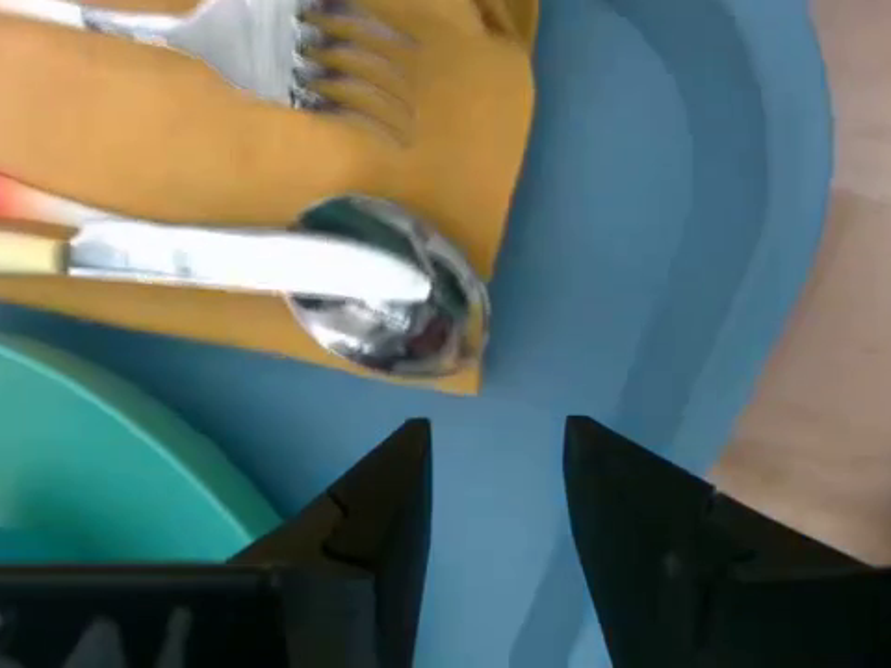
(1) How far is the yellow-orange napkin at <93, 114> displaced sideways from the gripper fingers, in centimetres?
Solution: left: 9.9 cm
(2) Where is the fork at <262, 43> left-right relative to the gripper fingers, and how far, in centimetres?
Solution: left: 4.9 cm
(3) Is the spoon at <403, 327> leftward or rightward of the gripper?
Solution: left
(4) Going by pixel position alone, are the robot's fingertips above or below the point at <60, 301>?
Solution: below
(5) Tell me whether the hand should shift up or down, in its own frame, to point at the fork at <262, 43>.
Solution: up
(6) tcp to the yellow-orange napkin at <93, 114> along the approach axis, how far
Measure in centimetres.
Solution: 6.8 cm
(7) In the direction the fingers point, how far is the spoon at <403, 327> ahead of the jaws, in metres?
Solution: 0.035 m
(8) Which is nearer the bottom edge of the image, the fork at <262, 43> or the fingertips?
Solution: the fingertips
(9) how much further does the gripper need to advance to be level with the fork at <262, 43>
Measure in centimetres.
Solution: 4.8 cm
